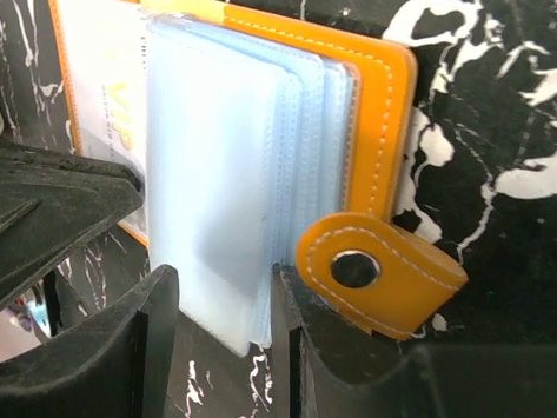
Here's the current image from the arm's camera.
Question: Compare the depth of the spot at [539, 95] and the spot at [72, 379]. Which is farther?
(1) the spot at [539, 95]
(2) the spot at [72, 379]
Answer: 1

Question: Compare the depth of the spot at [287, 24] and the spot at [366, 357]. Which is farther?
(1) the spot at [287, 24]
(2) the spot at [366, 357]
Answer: 1

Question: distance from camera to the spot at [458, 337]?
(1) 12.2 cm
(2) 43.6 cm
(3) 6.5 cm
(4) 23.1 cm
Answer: 1

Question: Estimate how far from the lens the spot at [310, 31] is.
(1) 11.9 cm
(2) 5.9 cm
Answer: 1

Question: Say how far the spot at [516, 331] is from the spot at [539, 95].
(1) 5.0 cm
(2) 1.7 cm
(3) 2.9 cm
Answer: 1

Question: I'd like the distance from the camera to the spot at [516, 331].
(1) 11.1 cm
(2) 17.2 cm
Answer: 1

